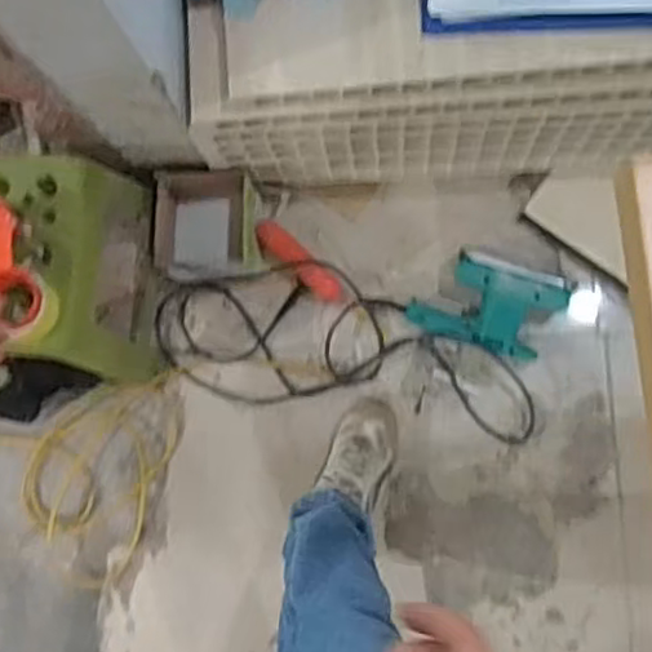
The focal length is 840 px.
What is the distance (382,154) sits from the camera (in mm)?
1213

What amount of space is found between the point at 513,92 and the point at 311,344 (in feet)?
1.652

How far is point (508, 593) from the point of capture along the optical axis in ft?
4.201

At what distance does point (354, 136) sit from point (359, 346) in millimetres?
347

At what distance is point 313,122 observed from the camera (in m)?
1.107

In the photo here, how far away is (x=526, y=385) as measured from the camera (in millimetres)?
1316

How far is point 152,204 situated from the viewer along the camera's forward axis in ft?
4.217

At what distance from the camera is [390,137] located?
116.2 centimetres

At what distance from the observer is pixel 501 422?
1.309 meters

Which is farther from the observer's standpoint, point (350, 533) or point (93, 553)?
point (93, 553)

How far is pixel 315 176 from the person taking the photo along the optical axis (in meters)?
1.287

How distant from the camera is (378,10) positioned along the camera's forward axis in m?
1.039

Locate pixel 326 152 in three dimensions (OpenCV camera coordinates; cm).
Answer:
(0.0, -24.7, 120.1)

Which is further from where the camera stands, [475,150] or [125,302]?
[125,302]

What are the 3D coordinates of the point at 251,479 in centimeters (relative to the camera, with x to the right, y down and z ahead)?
(-11.7, 24.1, 133.3)

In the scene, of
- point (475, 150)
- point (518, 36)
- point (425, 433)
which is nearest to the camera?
point (518, 36)

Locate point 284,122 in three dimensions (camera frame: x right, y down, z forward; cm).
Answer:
(-5.4, -26.7, 110.0)

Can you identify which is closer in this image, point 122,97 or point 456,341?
point 122,97

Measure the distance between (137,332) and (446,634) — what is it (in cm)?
95.0

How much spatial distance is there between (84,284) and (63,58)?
29.7 centimetres

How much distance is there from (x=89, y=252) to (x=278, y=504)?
49.1 cm

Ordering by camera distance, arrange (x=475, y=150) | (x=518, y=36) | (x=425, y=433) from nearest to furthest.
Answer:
(x=518, y=36) → (x=475, y=150) → (x=425, y=433)

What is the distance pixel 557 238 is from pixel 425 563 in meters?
0.544
